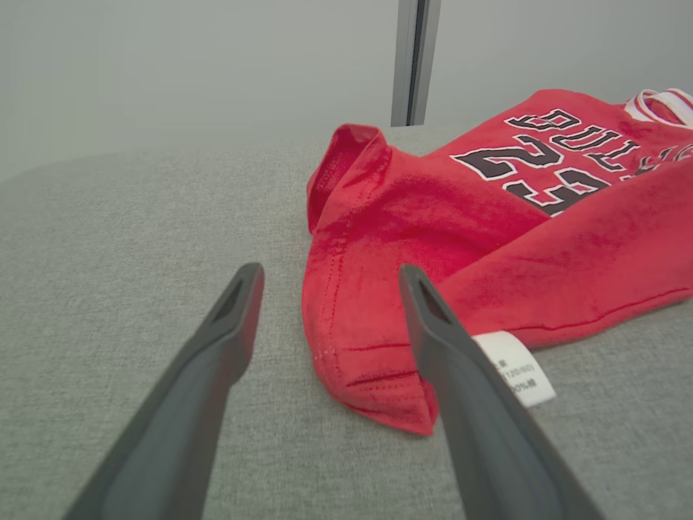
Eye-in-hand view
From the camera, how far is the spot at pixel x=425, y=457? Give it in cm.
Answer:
around 13.1 cm
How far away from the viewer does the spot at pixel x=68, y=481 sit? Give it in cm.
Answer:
around 12.8 cm
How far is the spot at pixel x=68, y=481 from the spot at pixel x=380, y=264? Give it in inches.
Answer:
around 6.0 in
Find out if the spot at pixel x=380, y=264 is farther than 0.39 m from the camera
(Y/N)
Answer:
N
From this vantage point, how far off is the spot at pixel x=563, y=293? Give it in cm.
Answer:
around 17.0 cm
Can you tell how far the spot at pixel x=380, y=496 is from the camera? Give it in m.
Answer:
around 0.123 m
